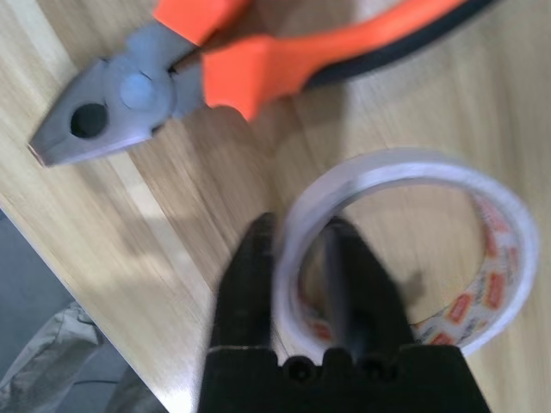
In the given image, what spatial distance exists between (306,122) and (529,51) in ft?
0.219

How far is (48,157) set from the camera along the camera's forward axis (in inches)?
3.95

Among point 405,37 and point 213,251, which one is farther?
point 213,251

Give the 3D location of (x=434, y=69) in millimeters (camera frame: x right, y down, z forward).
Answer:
(48, -40, 100)

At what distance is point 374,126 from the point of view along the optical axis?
0.351 feet

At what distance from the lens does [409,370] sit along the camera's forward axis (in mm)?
60

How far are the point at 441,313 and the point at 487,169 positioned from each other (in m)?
0.061

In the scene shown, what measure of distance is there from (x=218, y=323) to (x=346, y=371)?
3.2cm

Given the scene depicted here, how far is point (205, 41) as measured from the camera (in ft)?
0.300

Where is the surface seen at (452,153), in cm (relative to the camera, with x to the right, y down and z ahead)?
(5.9, -1.7, 11.0)

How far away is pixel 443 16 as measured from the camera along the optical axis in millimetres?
89

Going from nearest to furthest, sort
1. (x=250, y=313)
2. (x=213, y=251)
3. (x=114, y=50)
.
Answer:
(x=250, y=313), (x=114, y=50), (x=213, y=251)

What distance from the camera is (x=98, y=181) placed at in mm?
116

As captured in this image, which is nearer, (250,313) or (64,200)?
(250,313)

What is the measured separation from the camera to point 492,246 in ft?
0.402

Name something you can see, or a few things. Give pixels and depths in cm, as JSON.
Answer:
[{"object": "white tape roll", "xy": [405, 249], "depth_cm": 12.5}]

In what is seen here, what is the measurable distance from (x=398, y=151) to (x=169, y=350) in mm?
123

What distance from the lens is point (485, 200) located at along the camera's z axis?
110mm
